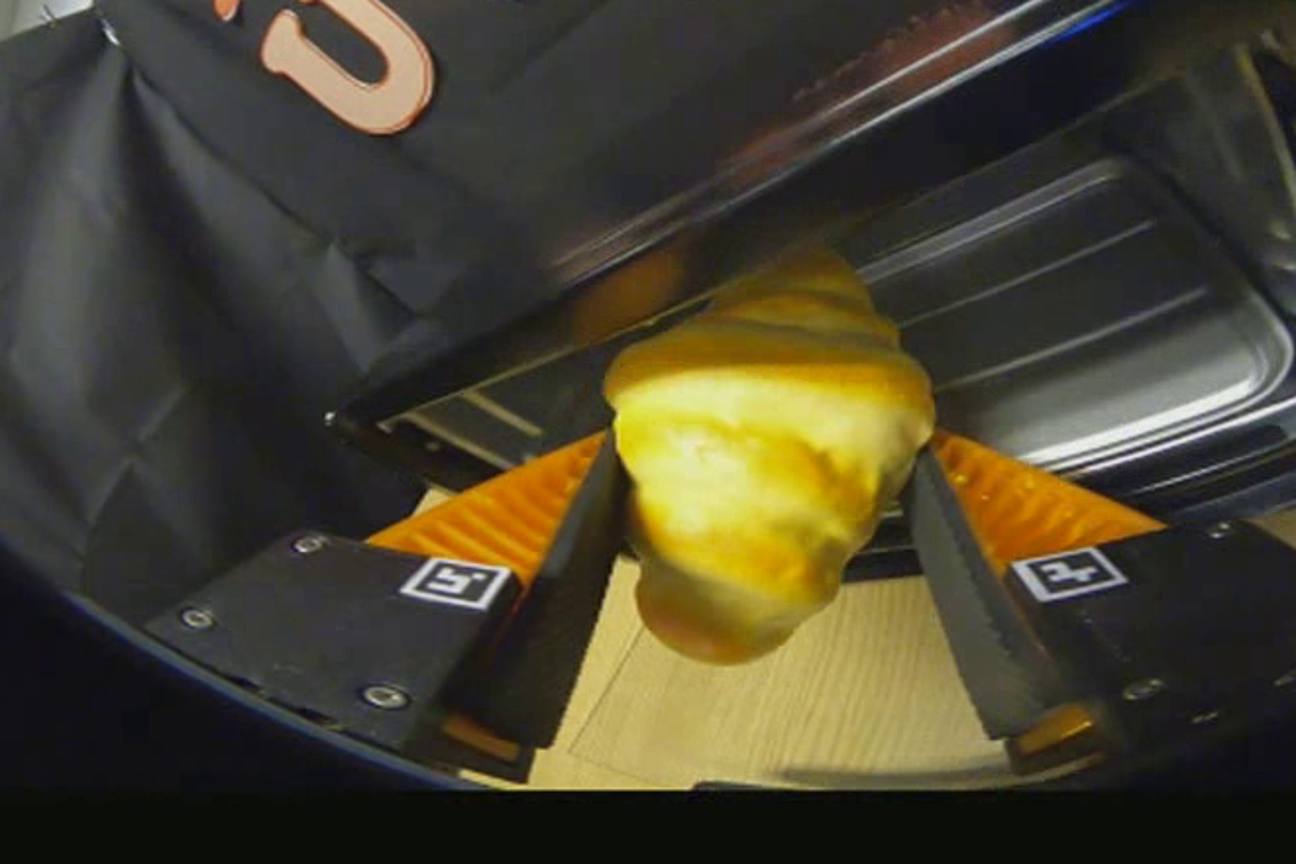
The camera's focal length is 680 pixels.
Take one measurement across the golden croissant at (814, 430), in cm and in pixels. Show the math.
Physical size: about 6.4 cm
Opposite edges: (633, 541), (920, 366)
Apparent size = sqrt((920 - 633)^2 + (541 - 366)^2) = 336 px
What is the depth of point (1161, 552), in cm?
7.5
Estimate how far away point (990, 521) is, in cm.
9.9
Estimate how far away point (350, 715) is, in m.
0.054
